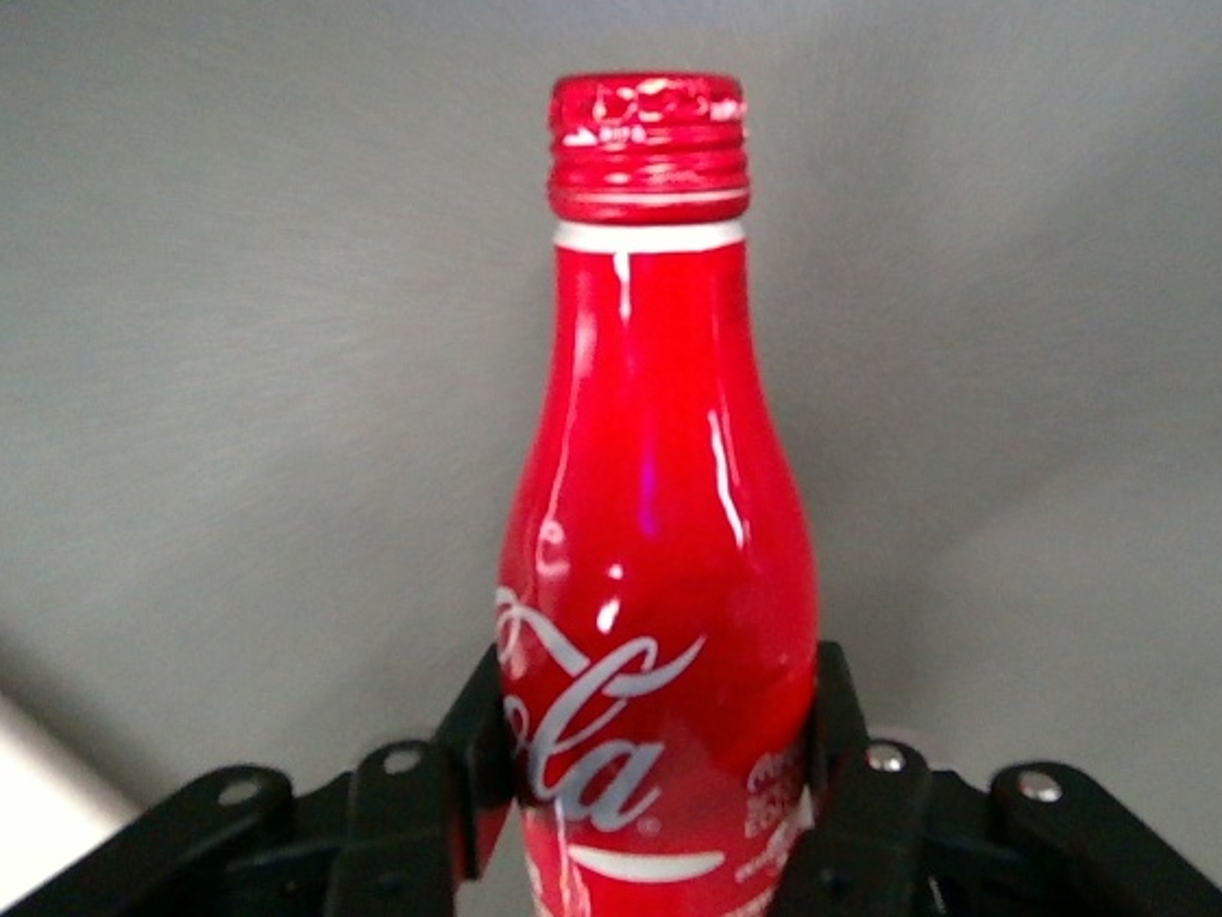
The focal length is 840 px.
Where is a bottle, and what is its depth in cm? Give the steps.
Location: (656, 602)
Edges: (517, 494), (796, 494)
Size in pixels = 796 − 517 = 279 px
Physical size ≈ 4.0 cm
Depth = focal length × physical size ÷ size in pixels = 840 × 4.0 ÷ 279 = 12.0 cm
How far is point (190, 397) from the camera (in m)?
0.195
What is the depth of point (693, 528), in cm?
11.0
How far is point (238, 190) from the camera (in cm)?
18.4
